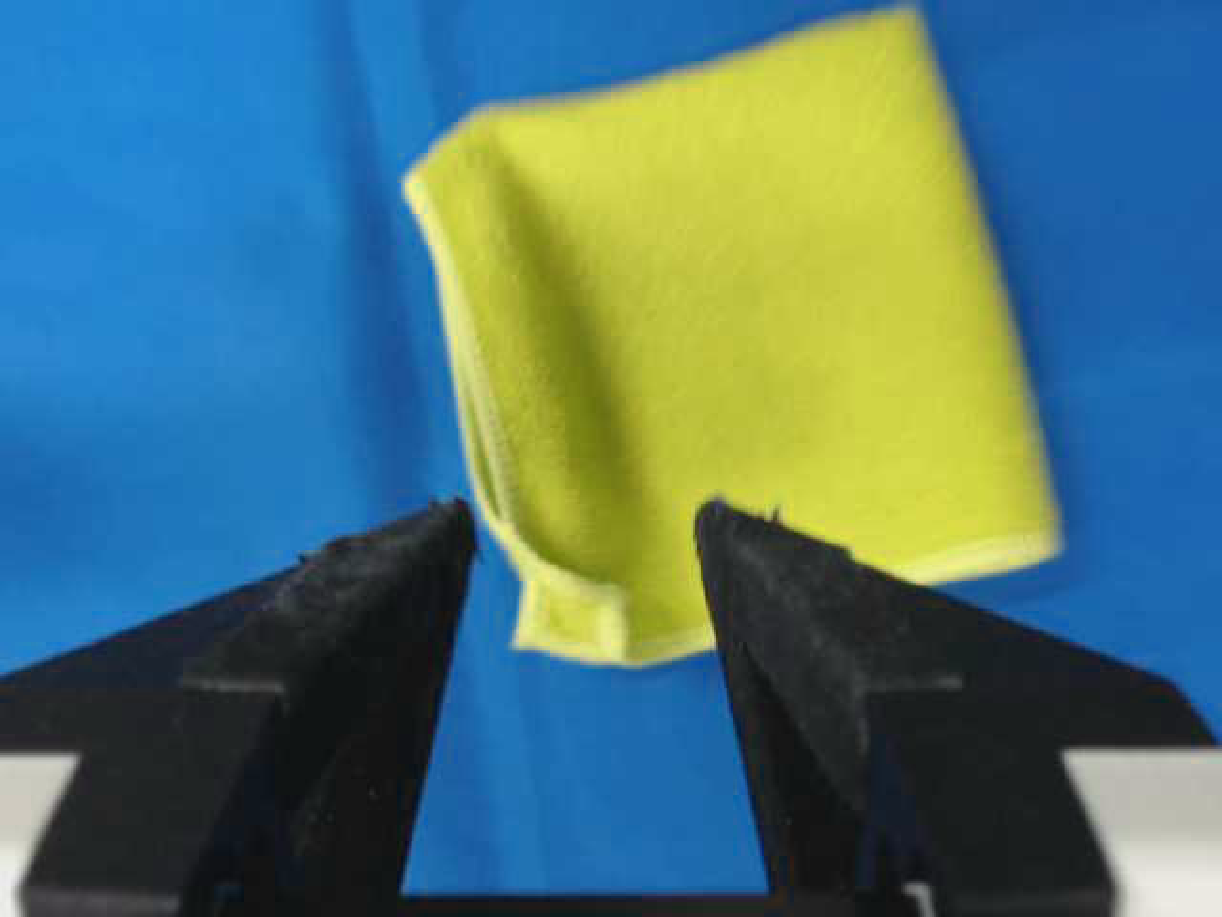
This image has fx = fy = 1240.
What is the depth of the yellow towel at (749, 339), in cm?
32.0
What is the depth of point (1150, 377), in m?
0.320
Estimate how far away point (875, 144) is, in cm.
32.6
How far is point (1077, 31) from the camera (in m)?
0.341
